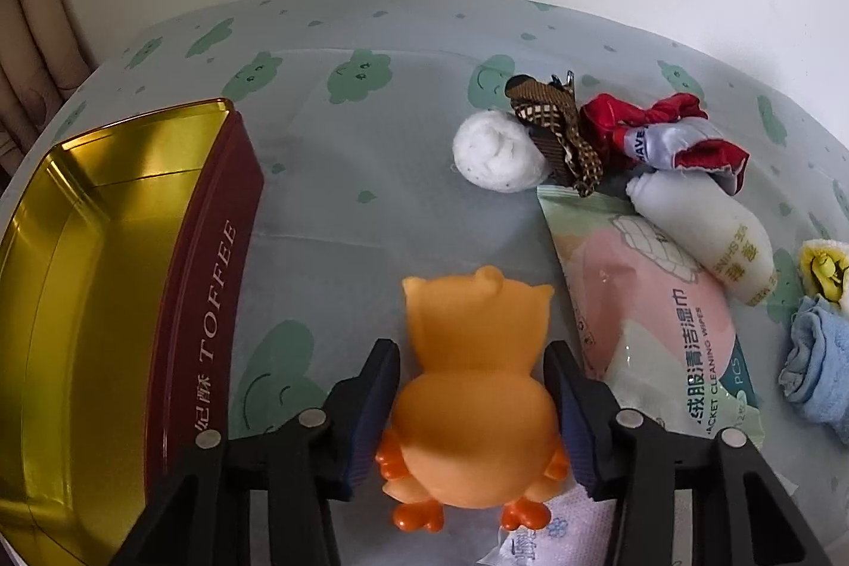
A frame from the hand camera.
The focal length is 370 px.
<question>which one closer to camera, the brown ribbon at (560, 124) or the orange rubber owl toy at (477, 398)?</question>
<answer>Pretty sure it's the orange rubber owl toy.</answer>
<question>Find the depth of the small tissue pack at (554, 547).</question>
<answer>89 mm, roughly.</answer>
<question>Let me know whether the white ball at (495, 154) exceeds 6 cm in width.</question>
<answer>no</answer>
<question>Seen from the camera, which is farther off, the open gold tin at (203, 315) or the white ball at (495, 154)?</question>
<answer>It's the white ball.</answer>
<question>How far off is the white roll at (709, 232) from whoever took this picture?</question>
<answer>131 mm.</answer>
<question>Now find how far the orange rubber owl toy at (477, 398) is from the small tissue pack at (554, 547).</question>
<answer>Close to 64 mm.</answer>
